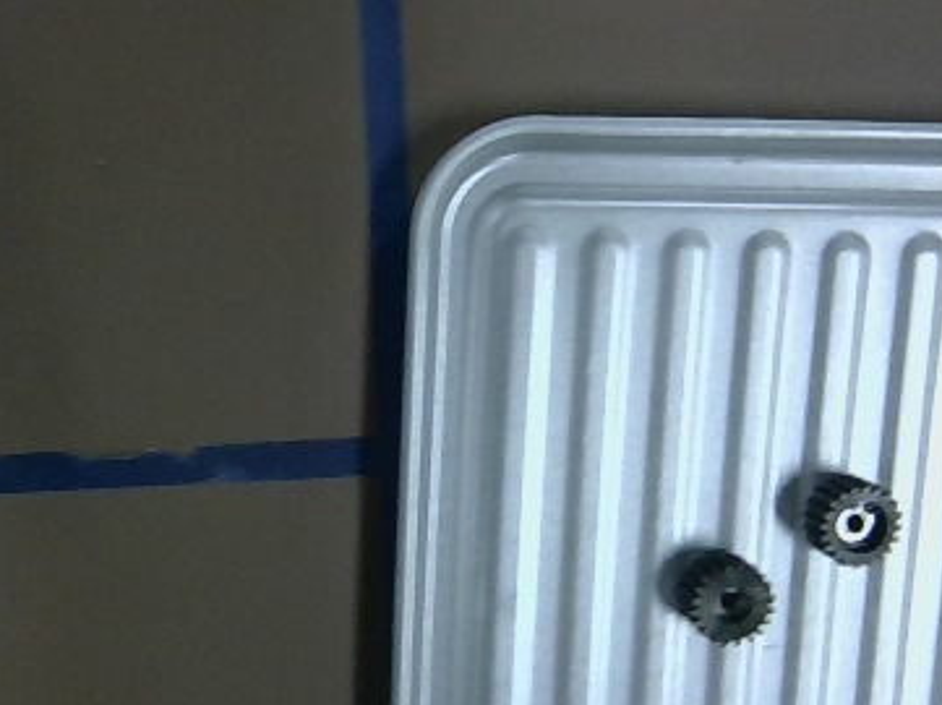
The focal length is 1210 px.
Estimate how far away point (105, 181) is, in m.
0.293
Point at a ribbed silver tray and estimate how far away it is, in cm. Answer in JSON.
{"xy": [677, 314], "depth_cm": 29.9}
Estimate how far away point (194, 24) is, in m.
0.288
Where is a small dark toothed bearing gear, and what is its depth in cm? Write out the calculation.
Location: (851, 513)
Edge pixels: (808, 508), (896, 534)
Size in pixels = √((896 − 808)² + (534 − 508)²) = 92 px
True size ≈ 2.2 cm
Distance from the camera = focal length × true size ÷ size in pixels = 1210 × 2.2 ÷ 92 = 28.9 cm
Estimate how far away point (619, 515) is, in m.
0.307
